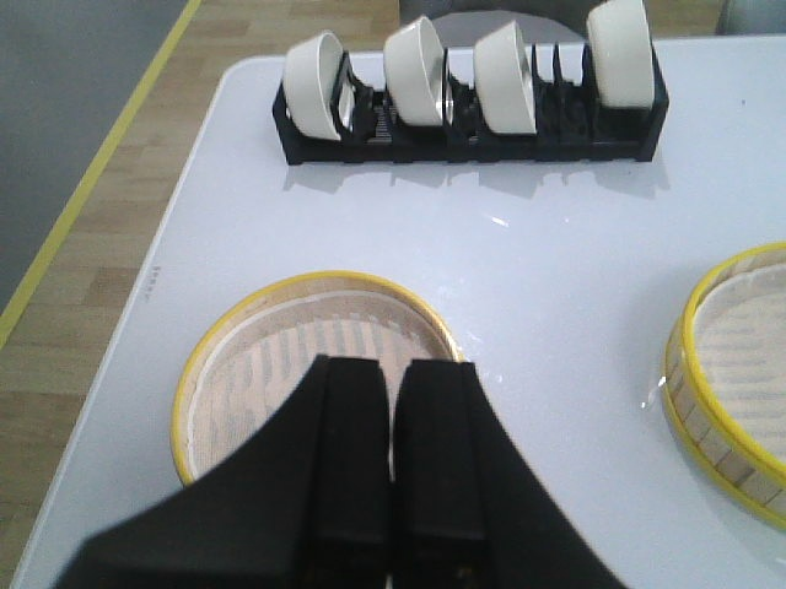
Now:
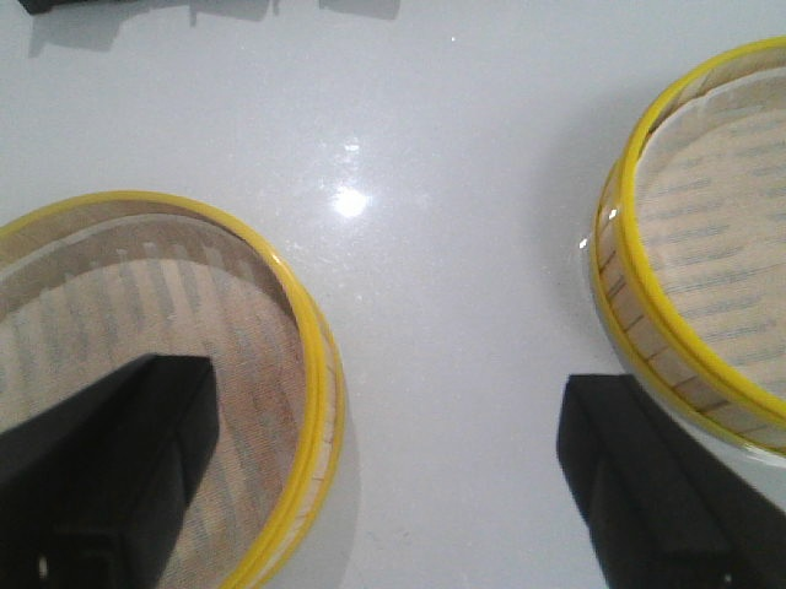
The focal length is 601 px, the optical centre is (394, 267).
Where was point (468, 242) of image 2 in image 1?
[570, 349]
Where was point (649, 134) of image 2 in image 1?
[707, 290]
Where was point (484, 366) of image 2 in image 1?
[575, 434]
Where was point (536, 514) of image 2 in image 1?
[605, 545]
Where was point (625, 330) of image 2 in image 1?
[682, 421]
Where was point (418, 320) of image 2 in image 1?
[528, 395]
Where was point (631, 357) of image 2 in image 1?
[687, 444]
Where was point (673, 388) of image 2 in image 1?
[715, 466]
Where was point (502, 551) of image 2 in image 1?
hidden
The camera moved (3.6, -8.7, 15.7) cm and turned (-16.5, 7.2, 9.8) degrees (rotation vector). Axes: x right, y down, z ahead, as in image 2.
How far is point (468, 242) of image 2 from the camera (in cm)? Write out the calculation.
Match in image 1: (570, 349)
Lens distortion: small
With the camera's turn undone = (570, 349) rotated by (16.5, -7.2, -9.8) degrees = (488, 151)
Parallax in y = 151 - 242 = -91 px
Pixels from centre = 151 - 267 = -116 px
Depth = (focal length * move down - pixels from centre * move ahead) / parallax = (601 * (-8.7) - (-116) * 15.7) / (-91) = (-5228.7 - (-1821.2)) / (-91) = -3407.5 / (-91) = 37.4 cm
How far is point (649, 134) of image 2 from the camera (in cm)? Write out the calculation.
Match in image 1: (707, 290)
Lens distortion: small
With the camera's turn undone = (707, 290) rotated by (16.5, -7.2, -9.8) degrees = (612, 70)
Parallax in y = 70 - 134 = -64 px
Pixels from centre = 70 - 267 = -197 px
Depth = (focal length * move down - pixels from centre * move ahead) / parallax = (601 * (-8.7) - (-197) * 15.7) / (-64) = (-5228.7 - (-3092.9)) / (-64) = -2135.8 / (-64) = 33.4 cm
